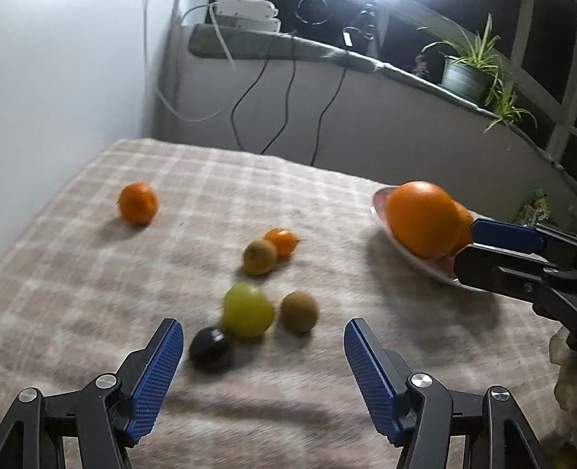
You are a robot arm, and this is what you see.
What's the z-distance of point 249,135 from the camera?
Roughly 635 millimeters
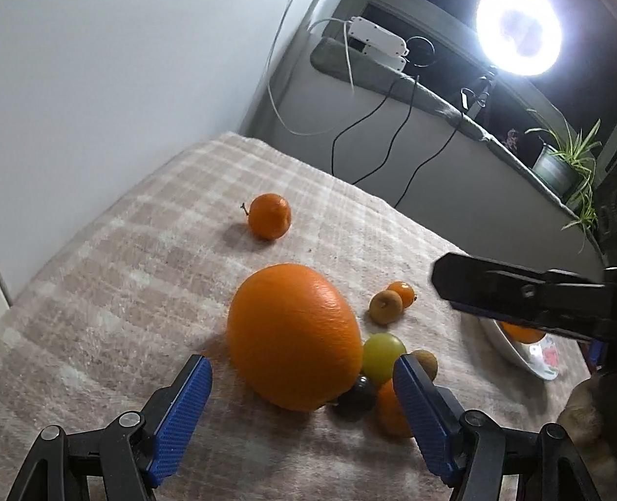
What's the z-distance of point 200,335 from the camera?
Roughly 155 millimeters
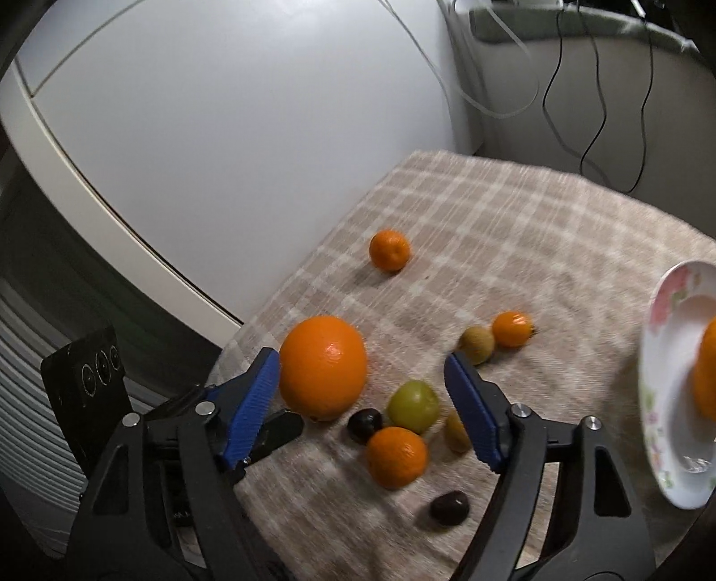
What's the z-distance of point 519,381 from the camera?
Roughly 153 millimeters
